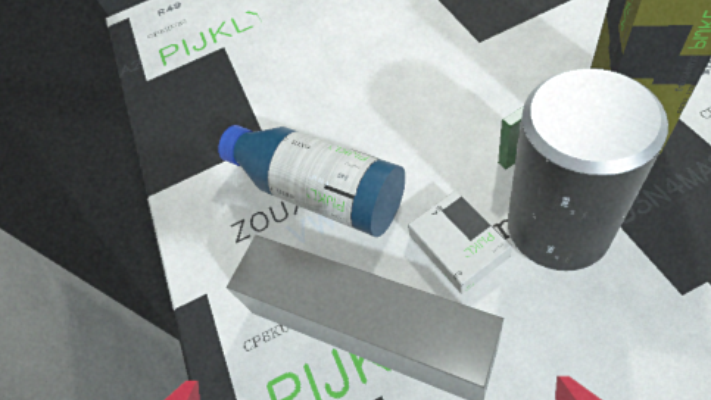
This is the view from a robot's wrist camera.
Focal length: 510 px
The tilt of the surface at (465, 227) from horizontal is 0 deg.
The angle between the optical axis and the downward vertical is 32 deg.
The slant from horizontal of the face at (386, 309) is 0 deg.
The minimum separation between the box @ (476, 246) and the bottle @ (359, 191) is 0.6 inches.
